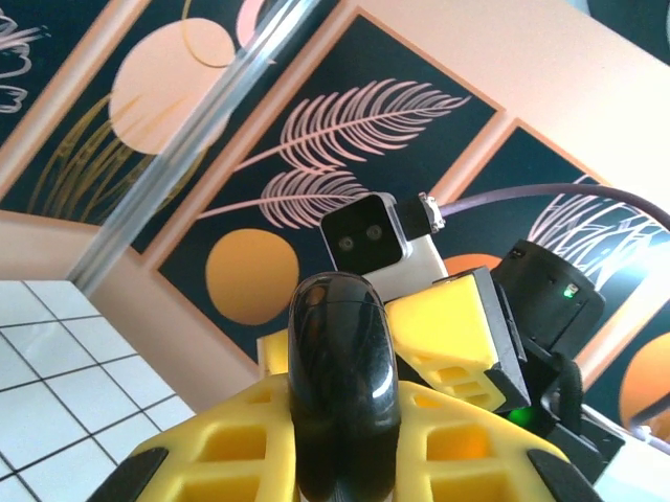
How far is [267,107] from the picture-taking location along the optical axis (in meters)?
0.77

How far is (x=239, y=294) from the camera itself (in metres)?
0.76

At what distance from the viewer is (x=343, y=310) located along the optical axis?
76mm

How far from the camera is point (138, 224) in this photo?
0.79 meters

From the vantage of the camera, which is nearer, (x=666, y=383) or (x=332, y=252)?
(x=332, y=252)

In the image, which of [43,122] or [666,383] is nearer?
[43,122]

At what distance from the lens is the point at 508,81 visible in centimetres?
71.5

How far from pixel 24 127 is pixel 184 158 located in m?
0.28

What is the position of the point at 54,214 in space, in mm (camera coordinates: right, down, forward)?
(-446, -62, 658)

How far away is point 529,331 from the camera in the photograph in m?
0.25

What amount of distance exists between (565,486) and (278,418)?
4.4cm

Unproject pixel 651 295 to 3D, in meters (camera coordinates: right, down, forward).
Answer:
(0.507, 0.067, 0.652)

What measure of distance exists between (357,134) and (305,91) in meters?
0.13

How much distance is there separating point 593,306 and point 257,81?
0.70m

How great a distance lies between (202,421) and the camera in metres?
0.07

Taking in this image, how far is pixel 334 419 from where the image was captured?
6.9 centimetres

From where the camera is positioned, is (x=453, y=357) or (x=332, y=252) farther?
(x=332, y=252)

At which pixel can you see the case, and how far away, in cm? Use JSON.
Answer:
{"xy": [343, 345], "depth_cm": 7.2}
